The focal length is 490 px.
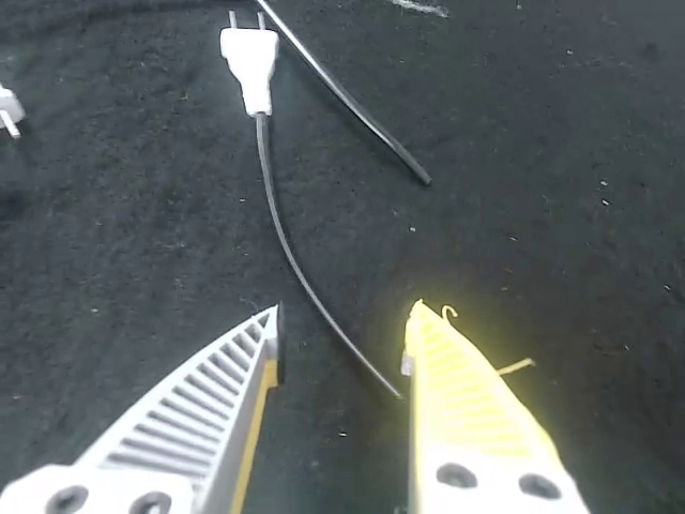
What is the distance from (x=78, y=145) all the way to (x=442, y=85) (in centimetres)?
15.9

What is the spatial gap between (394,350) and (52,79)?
17.0cm

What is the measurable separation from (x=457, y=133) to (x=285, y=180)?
0.08 meters

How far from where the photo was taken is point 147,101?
197mm

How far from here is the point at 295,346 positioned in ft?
0.56

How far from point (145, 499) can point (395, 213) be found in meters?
0.15

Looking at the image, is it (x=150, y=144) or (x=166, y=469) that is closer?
(x=166, y=469)

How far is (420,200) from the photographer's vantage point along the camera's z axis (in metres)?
0.20

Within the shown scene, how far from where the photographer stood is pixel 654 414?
18.5cm

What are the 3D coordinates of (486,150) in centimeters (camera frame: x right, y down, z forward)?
(7.0, -4.5, 21.9)

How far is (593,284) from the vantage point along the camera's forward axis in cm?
20.2

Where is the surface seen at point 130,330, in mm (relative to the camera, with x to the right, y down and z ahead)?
(-67, 27, 163)

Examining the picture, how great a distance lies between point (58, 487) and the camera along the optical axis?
7.0 cm

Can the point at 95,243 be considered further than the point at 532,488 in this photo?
Yes

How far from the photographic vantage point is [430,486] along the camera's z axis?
7.3 centimetres

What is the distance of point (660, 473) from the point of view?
177 millimetres

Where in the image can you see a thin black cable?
[294, 269]

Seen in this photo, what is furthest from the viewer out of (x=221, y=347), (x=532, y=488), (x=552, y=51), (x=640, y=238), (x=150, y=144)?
(x=552, y=51)
